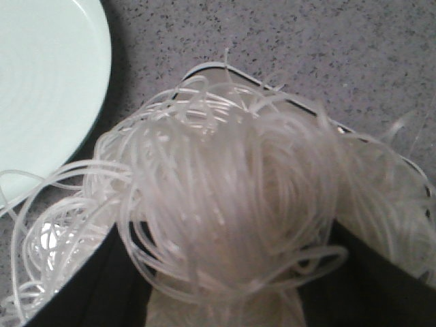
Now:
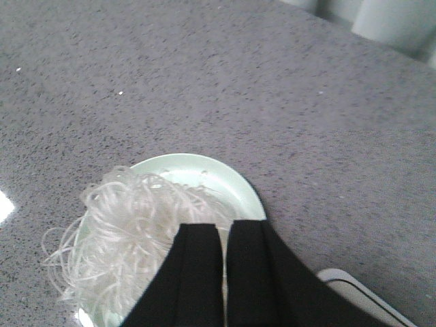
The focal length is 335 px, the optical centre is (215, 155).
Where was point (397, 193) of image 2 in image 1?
out of view
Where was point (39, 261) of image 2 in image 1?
out of view
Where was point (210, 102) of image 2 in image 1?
out of view
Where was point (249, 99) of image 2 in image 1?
out of view
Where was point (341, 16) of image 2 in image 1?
out of view
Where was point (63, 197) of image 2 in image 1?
out of view
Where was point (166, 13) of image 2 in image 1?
out of view
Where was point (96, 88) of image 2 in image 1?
out of view
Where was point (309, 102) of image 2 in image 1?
out of view
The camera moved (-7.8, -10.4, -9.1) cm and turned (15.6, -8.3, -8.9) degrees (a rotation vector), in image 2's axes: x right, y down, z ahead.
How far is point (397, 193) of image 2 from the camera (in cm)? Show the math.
Match in image 1: out of view, so can't triangulate
Estimated depth: about 33.6 cm
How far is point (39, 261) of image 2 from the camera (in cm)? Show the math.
Match in image 1: out of view, so can't triangulate
Estimated depth: about 33.7 cm
